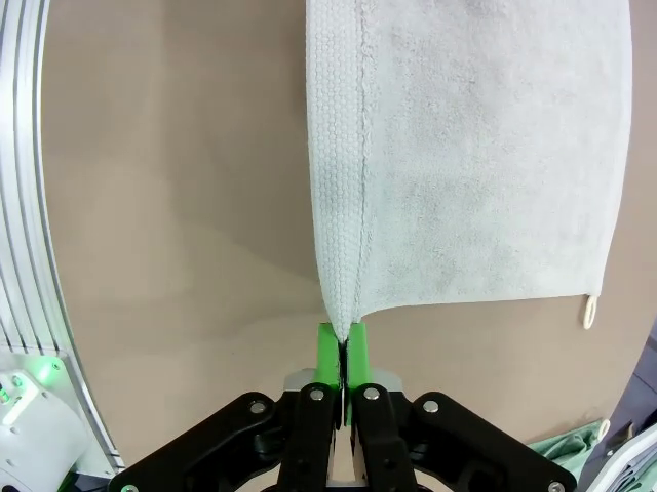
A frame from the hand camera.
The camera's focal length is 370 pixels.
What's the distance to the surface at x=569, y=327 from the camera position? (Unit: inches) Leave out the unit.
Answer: 11.4
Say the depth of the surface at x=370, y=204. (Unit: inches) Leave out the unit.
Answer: 8.7
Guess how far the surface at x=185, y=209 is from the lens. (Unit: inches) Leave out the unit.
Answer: 8.2
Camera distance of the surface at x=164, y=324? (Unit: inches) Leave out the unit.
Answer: 9.1
